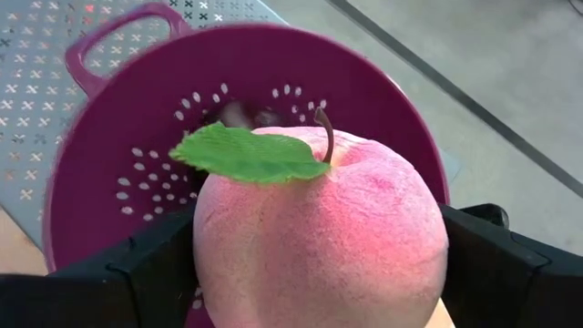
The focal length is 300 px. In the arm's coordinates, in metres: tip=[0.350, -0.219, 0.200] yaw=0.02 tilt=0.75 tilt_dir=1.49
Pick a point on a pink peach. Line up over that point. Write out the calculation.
Pink peach: pixel (318, 238)
Where the gripper would land: (319, 212)
Offset right in the picture: about -0.007 m
Offset up in the picture: about -0.013 m
Picture right, in the arm's axes = (cos(yaw), sin(yaw)) = (cos(0.02), sin(0.02)) = (1.000, 0.020)
Picture up, in the arm's axes = (-sin(yaw), cos(yaw)) = (-0.020, 1.000)
Move = offset right * picture right + offset up * picture up = -0.007 * (1.000, 0.020) + (-0.013) * (-0.020, 1.000) = (-0.007, -0.013) m
Target = tip + move = (0.350, -0.219) + (-0.007, -0.013) = (0.343, -0.232) m
Distance to move = sqrt((-0.007)^2 + (-0.013)^2) = 0.015 m
Lined up before moving (within 0.02 m)? 0.015 < 0.02, so yes
